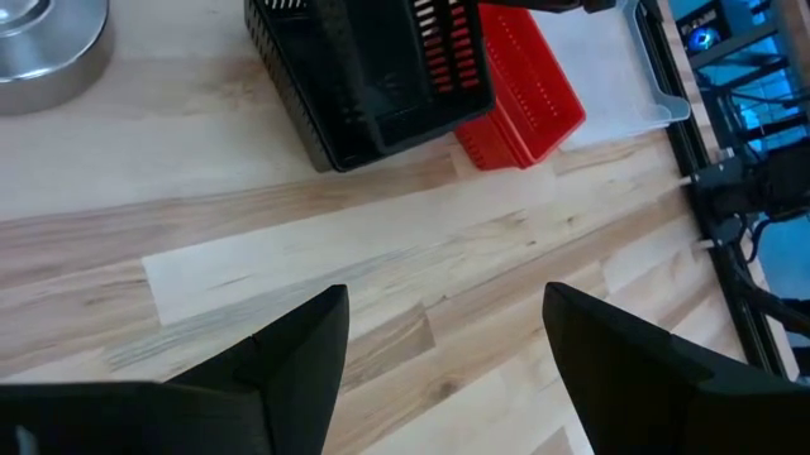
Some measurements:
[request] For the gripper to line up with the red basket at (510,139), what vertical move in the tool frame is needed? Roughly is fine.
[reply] 1 cm up
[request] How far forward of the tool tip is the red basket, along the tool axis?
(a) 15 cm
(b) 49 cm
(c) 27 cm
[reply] c
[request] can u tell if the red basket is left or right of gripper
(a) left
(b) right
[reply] b
